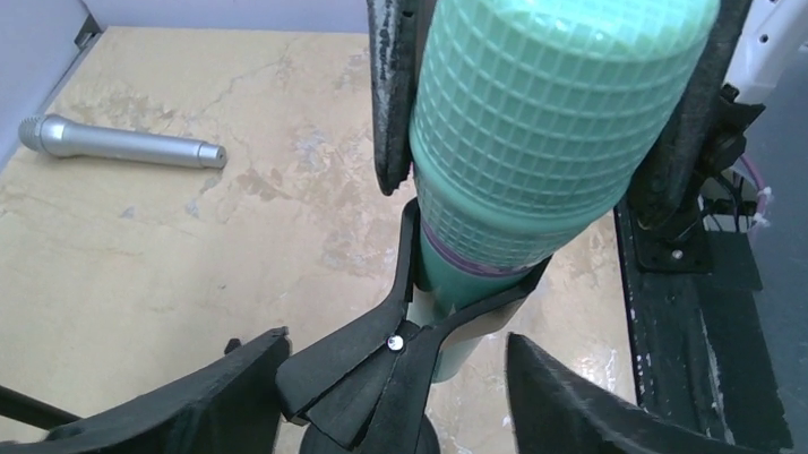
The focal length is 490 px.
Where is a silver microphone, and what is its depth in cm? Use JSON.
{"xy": [118, 144], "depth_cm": 54.4}
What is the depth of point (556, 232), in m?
0.084
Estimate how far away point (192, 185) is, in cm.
54.7
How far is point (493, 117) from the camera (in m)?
0.067
